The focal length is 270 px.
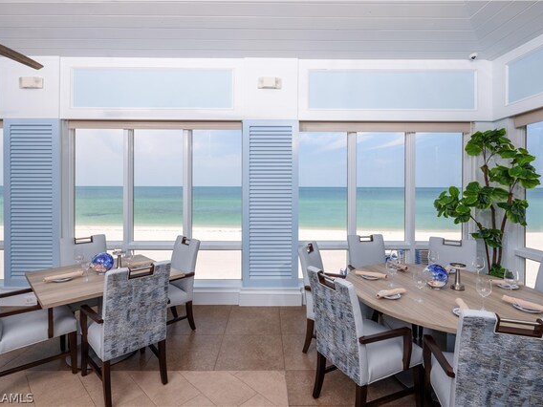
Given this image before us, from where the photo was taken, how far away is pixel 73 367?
207cm

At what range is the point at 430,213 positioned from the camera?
6206mm

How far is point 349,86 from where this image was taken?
131 inches

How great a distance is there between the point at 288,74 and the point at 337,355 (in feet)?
9.72

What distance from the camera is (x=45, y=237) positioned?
10.9 ft

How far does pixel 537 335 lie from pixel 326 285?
901 mm

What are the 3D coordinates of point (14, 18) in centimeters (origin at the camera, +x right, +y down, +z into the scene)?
(-247, -178, 264)

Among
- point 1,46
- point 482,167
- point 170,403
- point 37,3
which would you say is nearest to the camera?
point 1,46

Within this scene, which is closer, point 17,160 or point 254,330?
point 254,330

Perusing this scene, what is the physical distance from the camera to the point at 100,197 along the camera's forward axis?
461cm

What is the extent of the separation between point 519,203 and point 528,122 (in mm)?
925

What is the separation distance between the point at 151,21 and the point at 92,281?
8.05ft

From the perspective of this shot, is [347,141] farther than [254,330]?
Yes

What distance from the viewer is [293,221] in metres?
3.31

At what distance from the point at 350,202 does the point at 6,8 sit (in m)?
3.98

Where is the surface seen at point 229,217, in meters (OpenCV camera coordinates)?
(-1.33, 0.44, 8.77)

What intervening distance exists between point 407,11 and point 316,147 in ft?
6.19

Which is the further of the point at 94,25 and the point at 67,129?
the point at 67,129

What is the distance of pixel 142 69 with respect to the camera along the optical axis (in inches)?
130

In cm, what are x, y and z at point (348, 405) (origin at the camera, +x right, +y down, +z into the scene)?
(50, 131, 178)

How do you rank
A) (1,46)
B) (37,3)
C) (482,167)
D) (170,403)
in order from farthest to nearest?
(482,167), (37,3), (170,403), (1,46)

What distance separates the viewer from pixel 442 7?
8.12ft

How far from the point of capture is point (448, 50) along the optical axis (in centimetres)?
309
